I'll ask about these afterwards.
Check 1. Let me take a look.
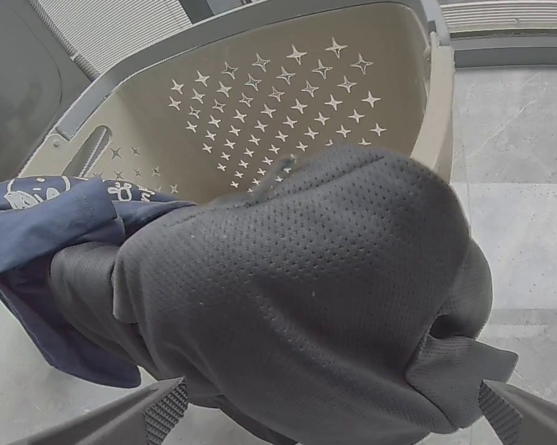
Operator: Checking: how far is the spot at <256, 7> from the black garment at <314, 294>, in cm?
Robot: Looks like 28.0 centimetres.
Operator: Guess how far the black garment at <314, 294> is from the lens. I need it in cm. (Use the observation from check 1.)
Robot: 7.5 centimetres, roughly.
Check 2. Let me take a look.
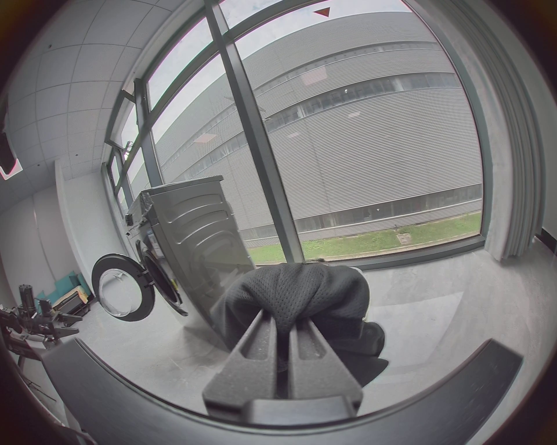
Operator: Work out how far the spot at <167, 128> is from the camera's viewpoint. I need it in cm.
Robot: About 127.2 centimetres.
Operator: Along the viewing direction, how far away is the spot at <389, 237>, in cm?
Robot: 86.2 centimetres from the camera.
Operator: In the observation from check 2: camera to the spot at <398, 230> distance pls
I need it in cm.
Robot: I'd say 82.2 centimetres.
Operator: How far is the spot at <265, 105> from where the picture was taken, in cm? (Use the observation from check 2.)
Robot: Maybe 84.9 centimetres.
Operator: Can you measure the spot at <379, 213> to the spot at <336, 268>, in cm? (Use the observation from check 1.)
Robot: That's roughly 1.7 centimetres.
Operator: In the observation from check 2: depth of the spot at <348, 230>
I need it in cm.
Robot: The camera is 95.3 centimetres from the spot at <348, 230>.
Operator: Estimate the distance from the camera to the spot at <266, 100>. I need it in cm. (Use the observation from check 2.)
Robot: Depth: 83.5 centimetres.
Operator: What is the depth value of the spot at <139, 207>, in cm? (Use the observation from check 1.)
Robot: Approximately 27.8 centimetres.
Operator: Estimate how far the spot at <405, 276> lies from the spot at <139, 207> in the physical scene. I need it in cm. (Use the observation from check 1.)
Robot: Estimated: 25.9 centimetres.
